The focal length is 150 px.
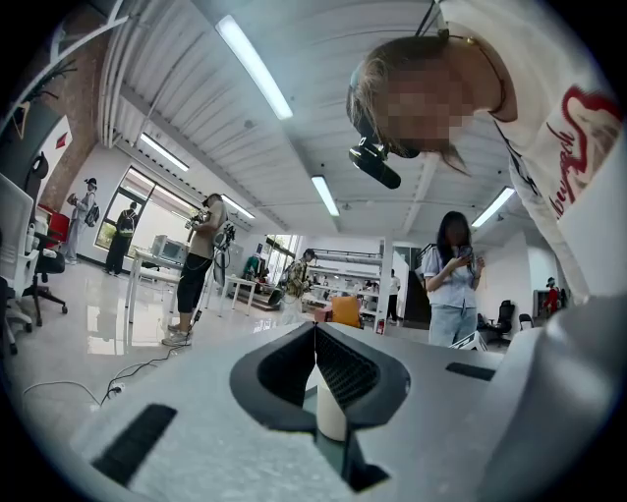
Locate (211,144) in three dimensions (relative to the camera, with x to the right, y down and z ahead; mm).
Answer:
(-1890, -1975, 2082)

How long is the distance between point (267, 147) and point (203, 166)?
151.7 cm

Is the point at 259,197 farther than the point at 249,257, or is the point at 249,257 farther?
the point at 249,257

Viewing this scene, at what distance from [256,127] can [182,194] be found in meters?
3.614

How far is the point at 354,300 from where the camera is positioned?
205.2cm

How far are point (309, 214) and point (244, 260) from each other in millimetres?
3120

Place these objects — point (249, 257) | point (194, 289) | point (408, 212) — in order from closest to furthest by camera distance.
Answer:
point (194, 289)
point (408, 212)
point (249, 257)

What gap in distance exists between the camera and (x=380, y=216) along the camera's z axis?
11.434 ft

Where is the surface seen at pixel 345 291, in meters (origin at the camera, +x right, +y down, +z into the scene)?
(0.778, 0.985, 3.507)

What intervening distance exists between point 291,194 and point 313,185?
668mm

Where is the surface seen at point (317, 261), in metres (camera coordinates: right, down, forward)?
(0.129, 0.317, 4.328)

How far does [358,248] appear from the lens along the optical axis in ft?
16.885

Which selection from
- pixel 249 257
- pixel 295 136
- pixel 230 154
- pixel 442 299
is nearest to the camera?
pixel 442 299

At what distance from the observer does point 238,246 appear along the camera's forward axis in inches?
199.73

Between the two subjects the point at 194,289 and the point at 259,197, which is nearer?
the point at 194,289

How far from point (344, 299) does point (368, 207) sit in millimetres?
2244

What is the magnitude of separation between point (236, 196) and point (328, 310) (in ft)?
12.704

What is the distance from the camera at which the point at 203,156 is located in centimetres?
229.3

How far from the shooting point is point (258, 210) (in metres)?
4.083

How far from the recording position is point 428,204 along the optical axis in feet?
8.492

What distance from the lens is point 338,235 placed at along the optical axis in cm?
454.6

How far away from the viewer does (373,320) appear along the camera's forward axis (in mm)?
3436

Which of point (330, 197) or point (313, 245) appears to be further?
point (313, 245)
